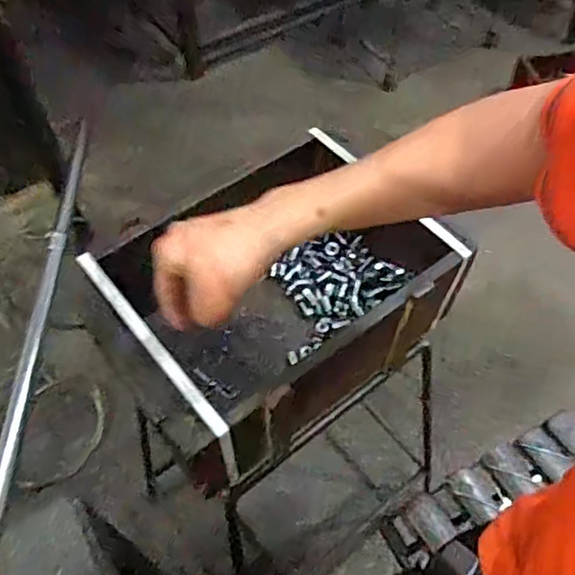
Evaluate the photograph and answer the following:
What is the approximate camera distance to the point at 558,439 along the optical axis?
0.653m

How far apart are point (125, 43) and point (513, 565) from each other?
7.179 ft

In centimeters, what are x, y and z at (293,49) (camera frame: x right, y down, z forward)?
(2.3, -92.9, 227.0)

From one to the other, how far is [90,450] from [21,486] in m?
0.148

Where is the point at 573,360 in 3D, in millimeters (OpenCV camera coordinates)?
(652, 165, 1326)

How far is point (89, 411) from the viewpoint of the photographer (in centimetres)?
132.7

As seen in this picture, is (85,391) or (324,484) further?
(85,391)

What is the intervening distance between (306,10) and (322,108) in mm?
471

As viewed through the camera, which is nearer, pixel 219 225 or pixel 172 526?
pixel 219 225

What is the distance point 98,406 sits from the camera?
1.315 m

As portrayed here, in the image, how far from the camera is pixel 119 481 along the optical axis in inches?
47.36

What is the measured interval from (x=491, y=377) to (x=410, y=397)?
236mm

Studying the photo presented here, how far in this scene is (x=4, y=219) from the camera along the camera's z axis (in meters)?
1.589

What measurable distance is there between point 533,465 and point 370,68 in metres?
1.797

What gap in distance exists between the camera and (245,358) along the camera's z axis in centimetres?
66.9

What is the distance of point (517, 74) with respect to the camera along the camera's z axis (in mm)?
1782

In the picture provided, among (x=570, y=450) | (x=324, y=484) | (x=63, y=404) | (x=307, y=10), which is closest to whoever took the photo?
(x=570, y=450)

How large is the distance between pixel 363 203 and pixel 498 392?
42.94 inches

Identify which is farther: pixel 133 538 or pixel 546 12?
pixel 546 12

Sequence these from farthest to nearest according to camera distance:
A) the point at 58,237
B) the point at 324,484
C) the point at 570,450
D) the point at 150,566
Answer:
the point at 324,484 > the point at 150,566 > the point at 570,450 > the point at 58,237

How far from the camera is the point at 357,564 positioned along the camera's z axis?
1.127 m

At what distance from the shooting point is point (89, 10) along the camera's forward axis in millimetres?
2065

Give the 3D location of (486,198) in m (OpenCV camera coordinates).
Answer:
(0.132, -0.059, 0.386)
